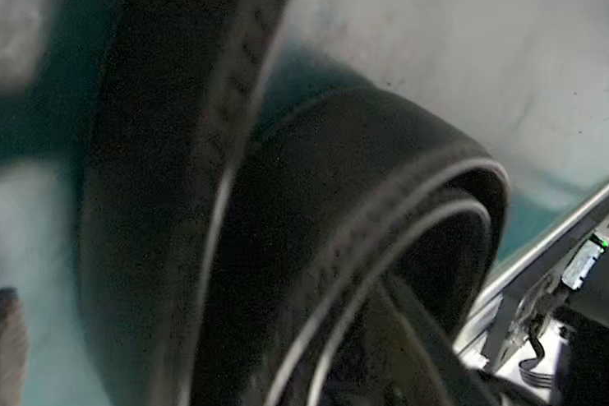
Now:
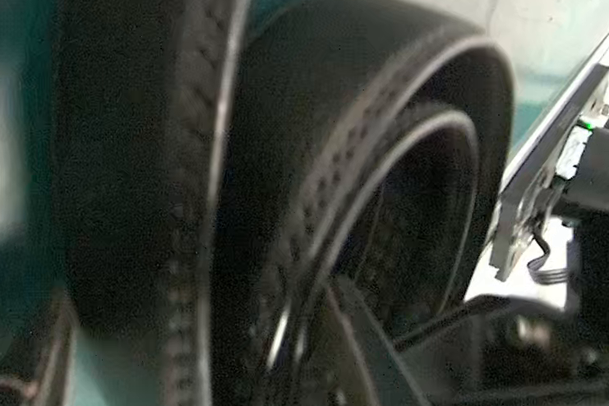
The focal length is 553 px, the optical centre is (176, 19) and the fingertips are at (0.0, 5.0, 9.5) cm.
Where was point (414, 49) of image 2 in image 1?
[431, 157]
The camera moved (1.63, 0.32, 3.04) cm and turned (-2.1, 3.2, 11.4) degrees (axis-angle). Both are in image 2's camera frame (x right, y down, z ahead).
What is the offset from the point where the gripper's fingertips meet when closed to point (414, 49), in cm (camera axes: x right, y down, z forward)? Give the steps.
In image 1: (431, 157)
Lens distortion: small, but non-square pixels can throw off triangulation
Depth ≈ 10.1 cm
Right of the camera = (x - centre x) × depth / focal length = (414 - 176) × 10.1 / 553 = 4.3 cm
Down from the camera = (y - centre y) × depth / focal length = (49 - 19) × 10.1 / 553 = 0.5 cm
From the fingertips = (right, down, depth) - fingertips = (4.3, 0.5, 10.1) - (0.0, 5.0, 9.5) = (4.3, -4.5, 0.6) cm
Between the fingers? no
